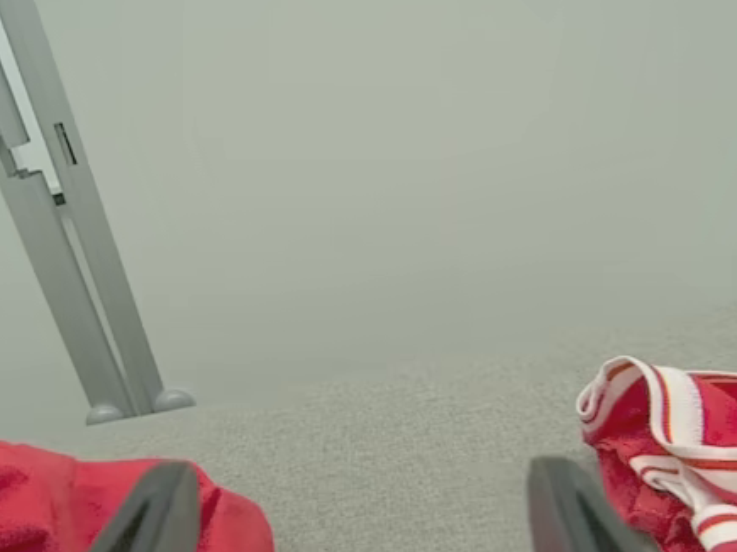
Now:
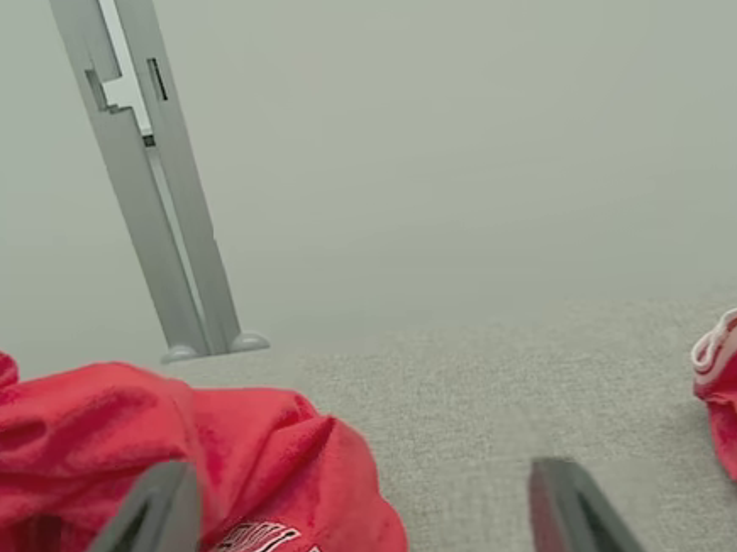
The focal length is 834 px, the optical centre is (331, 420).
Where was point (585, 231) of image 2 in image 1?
[497, 275]
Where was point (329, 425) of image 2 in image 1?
[216, 495]
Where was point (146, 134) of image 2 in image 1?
[56, 193]
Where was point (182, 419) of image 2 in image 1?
[51, 499]
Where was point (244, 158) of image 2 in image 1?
[158, 217]
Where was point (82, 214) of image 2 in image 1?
out of view
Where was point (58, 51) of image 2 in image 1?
out of view
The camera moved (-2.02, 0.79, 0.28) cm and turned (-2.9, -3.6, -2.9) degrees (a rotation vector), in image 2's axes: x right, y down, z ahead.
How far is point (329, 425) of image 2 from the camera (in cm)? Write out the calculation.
In image 1: (216, 495)
Lens distortion: small
Corrected for the turn = (216, 495) rotated by (2.9, 3.6, 2.9) degrees = (267, 448)
Shift in x = 267 - 329 = -62 px
Pixels from centre = 267 - 331 = -64 px
Depth = (focal length * move right - pixels from centre * move ahead) / shift = (834 * (-2.02) - (-64) * 0.28) / (-62) = (-1684.68 - (-17.92)) / (-62) = -1666.76 / (-62) = 26.9 cm
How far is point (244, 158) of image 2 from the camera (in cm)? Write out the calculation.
In image 1: (158, 217)
Lens distortion: small
Corrected for the turn = (158, 217) rotated by (2.9, 3.6, 2.9) degrees = (222, 167)
Shift in x = 222 - 244 = -22 px
Pixels from centre = 222 - 331 = -109 px
Depth = (focal length * move right - pixels from centre * move ahead) / shift = (834 * (-2.02) - (-109) * 0.28) / (-22) = (-1684.68 - (-30.52)) / (-22) = -1654.16 / (-22) = 75.2 cm
